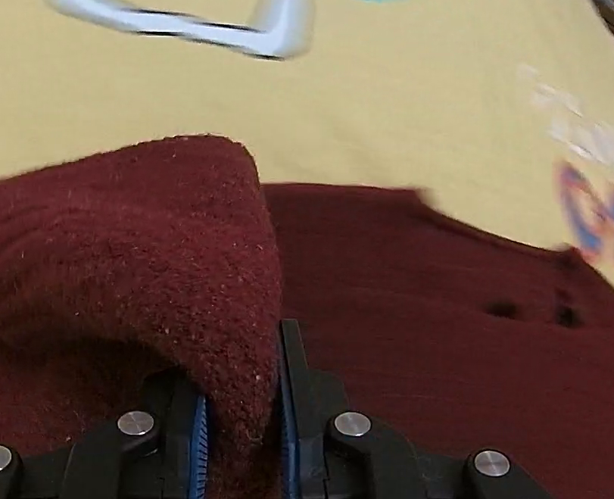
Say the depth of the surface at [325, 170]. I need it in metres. Approximately 0.387m.
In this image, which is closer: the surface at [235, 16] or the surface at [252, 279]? The surface at [252, 279].
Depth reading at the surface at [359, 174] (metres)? Approximately 0.398m.
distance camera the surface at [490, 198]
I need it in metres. Approximately 0.449m.
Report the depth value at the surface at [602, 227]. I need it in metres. Approximately 0.517m.
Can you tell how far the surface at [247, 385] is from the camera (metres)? Approximately 0.089m.
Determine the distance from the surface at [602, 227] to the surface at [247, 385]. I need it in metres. Approximately 0.582m.
